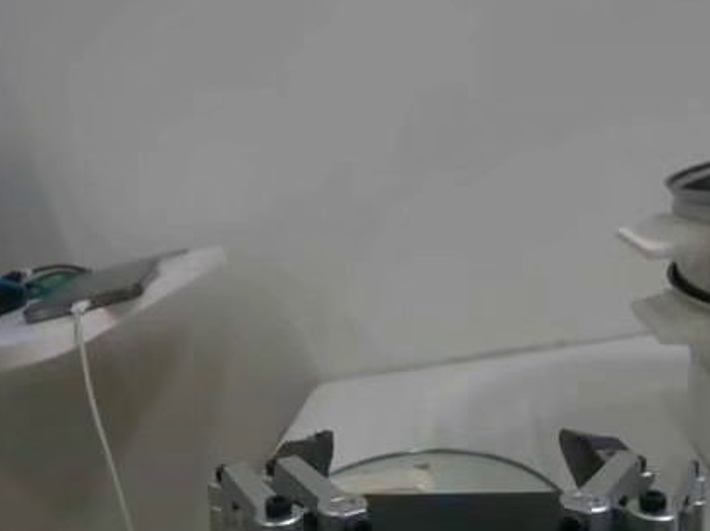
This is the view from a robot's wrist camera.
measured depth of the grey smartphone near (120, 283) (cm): 43.4
